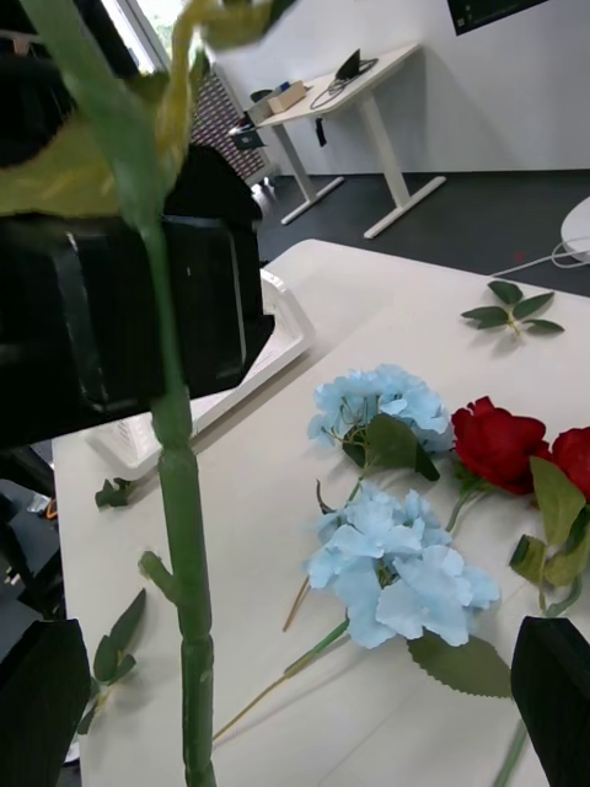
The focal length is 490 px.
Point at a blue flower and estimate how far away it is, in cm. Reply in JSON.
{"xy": [386, 567], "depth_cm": 35.5}
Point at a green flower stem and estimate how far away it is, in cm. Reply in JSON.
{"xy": [295, 668], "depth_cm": 41.7}
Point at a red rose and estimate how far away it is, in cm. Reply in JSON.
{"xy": [498, 446], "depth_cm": 41.5}
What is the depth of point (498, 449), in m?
0.41
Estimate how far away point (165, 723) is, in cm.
43.9
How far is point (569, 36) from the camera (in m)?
1.79
